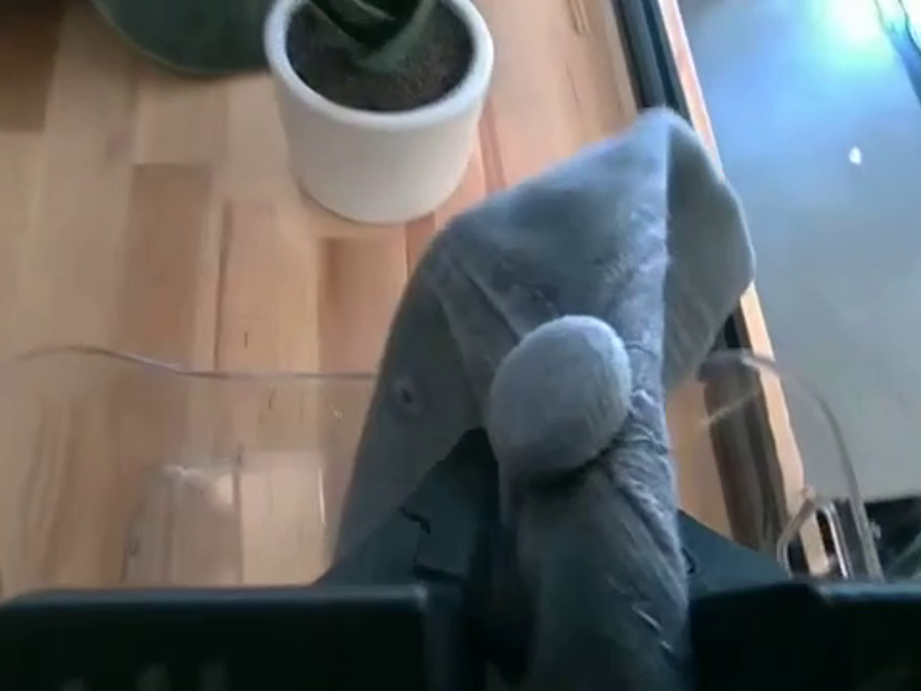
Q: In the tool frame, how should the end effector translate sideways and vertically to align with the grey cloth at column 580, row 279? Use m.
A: right: 0.010, then up: 0.029
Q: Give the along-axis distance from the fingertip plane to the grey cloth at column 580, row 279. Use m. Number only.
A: 0.007
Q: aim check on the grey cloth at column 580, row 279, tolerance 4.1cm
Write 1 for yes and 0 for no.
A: 1
